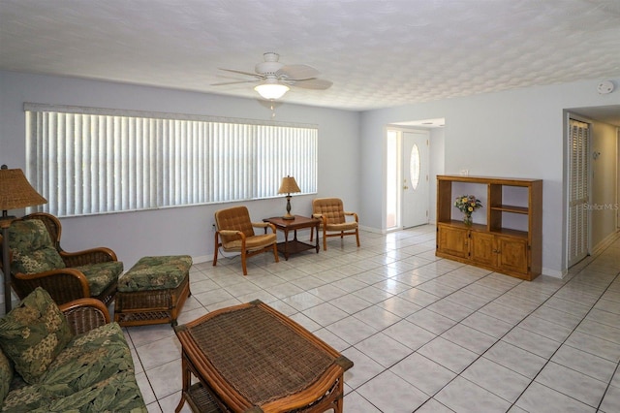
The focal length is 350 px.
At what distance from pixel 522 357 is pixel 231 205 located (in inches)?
172

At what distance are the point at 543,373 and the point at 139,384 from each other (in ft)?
9.61

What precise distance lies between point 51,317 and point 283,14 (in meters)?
2.40

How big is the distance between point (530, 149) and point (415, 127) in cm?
316

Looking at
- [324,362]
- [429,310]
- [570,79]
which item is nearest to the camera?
[324,362]

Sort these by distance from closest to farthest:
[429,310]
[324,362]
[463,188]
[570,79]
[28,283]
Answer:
1. [324,362]
2. [28,283]
3. [429,310]
4. [570,79]
5. [463,188]

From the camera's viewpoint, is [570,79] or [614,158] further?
[614,158]

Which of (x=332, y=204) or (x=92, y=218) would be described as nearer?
(x=92, y=218)

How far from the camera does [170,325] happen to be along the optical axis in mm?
3309

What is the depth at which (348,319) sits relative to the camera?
3.42m

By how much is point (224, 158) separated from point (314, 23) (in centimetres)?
339

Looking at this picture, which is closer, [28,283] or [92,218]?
[28,283]

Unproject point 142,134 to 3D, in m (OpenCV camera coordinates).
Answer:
(-2.33, -1.00, 4.81)

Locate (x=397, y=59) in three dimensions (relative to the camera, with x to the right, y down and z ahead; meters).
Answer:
(0.87, -1.46, 3.45)

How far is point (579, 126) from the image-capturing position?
4.99 metres

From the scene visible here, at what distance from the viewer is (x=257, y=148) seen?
5926mm

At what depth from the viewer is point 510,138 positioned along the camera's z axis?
4.98m

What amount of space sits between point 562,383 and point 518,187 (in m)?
3.27

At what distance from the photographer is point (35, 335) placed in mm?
1867

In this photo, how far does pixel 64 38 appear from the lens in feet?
9.43

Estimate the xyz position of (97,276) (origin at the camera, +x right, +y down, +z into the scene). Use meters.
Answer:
(-1.96, 0.65, 3.19)

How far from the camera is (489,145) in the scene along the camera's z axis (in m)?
5.23

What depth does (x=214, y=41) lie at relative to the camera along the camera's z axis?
2.90 m
